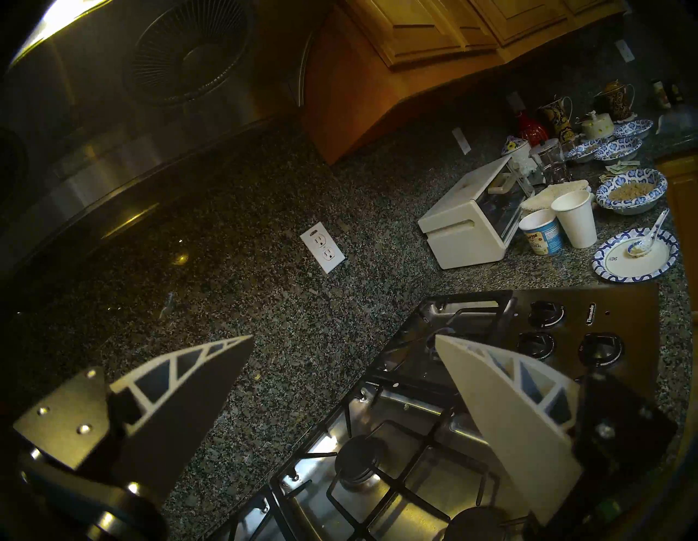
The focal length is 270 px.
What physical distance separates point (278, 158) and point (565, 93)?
149.1cm

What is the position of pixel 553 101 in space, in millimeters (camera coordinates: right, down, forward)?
(1069, -856, 1126)

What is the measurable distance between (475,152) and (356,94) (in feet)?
2.615

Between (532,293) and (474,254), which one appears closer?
(532,293)

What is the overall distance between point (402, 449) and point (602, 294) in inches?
16.49

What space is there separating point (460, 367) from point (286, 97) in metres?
0.669

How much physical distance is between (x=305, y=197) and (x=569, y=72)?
150.6cm

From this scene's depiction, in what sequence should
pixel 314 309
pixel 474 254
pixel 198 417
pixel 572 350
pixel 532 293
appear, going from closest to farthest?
pixel 198 417 → pixel 572 350 → pixel 532 293 → pixel 314 309 → pixel 474 254

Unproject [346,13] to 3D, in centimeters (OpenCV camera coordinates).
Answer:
(0.3, -47.1, 41.7)

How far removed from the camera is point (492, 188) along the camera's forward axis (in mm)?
687

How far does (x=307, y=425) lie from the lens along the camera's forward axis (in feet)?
1.860

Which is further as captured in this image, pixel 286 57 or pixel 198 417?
pixel 286 57

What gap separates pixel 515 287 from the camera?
56.3 cm

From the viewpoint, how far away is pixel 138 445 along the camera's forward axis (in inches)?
2.02

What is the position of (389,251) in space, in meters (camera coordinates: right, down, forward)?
(0.128, -0.047, 0.754)

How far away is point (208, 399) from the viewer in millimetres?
77

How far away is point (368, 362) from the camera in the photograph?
0.670 meters

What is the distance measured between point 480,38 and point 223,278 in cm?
99.8

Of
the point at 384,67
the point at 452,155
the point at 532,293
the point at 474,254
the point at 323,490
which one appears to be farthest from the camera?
the point at 452,155

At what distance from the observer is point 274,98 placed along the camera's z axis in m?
0.556

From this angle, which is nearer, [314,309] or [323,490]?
[323,490]

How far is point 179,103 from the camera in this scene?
38.7 centimetres

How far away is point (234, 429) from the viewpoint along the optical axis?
494 mm
